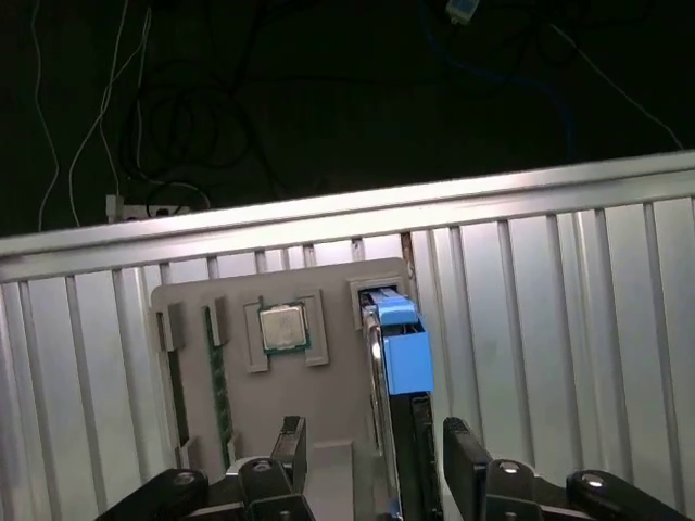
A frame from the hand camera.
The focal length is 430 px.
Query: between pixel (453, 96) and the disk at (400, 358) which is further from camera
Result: pixel (453, 96)
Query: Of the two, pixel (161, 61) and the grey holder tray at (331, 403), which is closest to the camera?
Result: the grey holder tray at (331, 403)
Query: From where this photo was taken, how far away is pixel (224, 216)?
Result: roughly 0.349 m
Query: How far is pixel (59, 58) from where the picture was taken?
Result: roughly 1.188 m
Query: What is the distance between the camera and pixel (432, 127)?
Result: roughly 1.172 m
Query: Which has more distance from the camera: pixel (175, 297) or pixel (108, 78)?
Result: pixel (108, 78)
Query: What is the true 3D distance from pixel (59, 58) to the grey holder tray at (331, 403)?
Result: roughly 1.351 m
